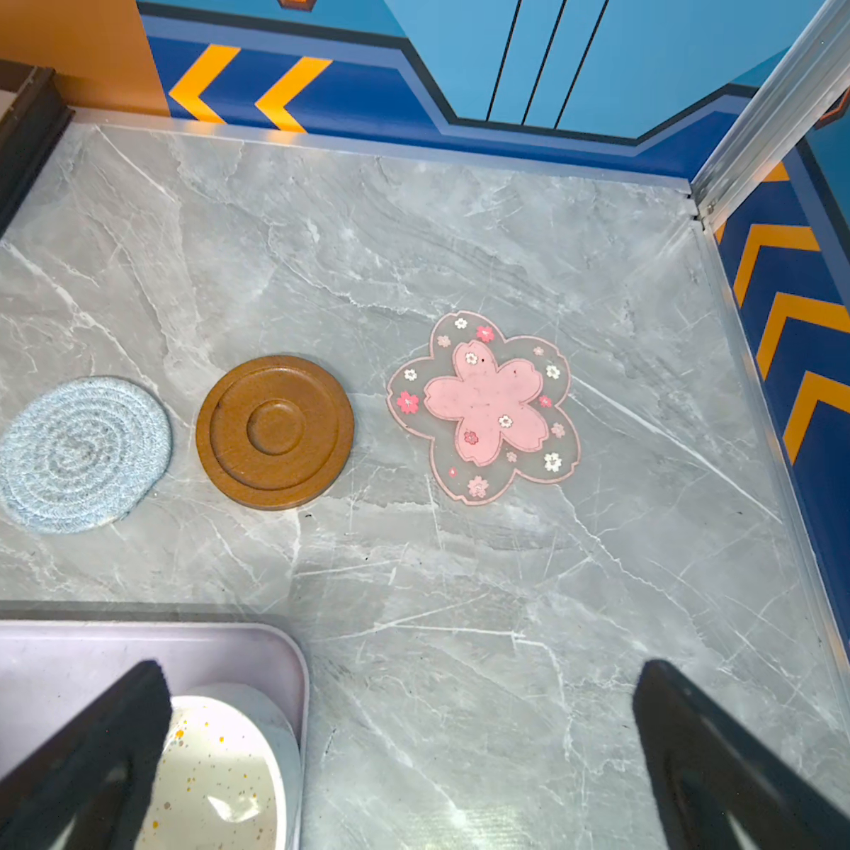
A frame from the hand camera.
I need the pink-flower coaster near (480,397) at the wooden disc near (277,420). Do I move it left or right in the picture? left
Assess: is the pink-flower coaster near (480,397) too wide for a finger spread of 6.9 centimeters? Yes
Is the wooden disc small enough across to fit between gripper fingers set to 6 centimeters? No
